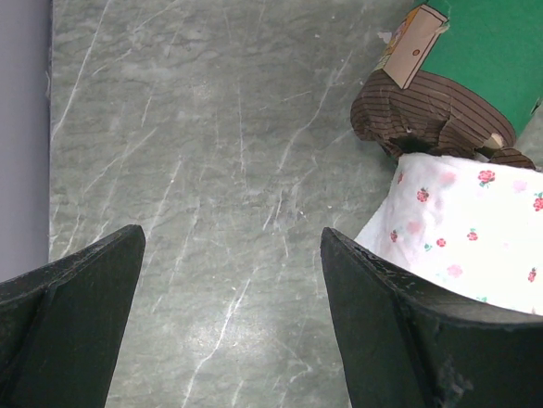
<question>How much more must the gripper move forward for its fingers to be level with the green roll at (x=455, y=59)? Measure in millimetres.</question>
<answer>139 millimetres.</answer>
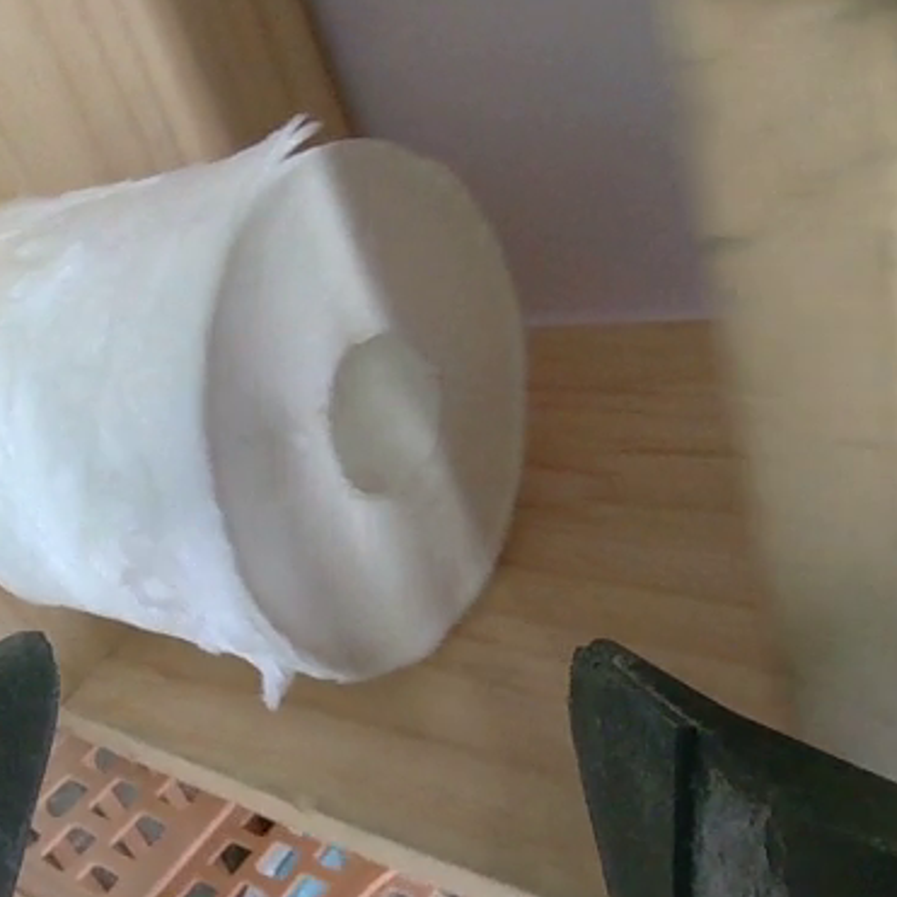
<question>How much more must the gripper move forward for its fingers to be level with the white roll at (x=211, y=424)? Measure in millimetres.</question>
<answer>37 millimetres.</answer>
